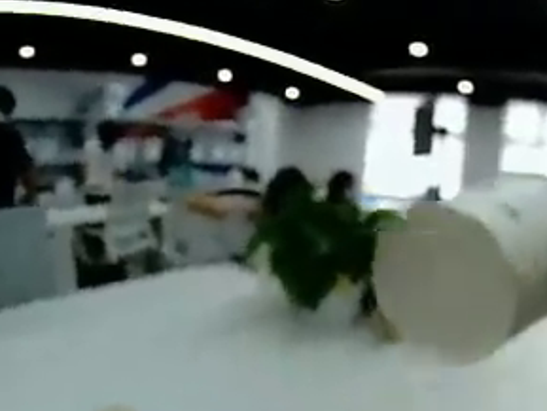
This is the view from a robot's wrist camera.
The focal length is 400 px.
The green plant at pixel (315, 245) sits 772mm from the camera.
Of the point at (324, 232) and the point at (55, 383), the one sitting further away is the point at (324, 232).
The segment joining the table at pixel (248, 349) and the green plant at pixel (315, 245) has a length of 238mm.
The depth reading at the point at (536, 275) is 102mm.
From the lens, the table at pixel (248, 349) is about 740mm away.
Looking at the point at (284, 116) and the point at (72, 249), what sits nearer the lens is the point at (72, 249).
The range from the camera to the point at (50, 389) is 541mm.
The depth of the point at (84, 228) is 2712mm.
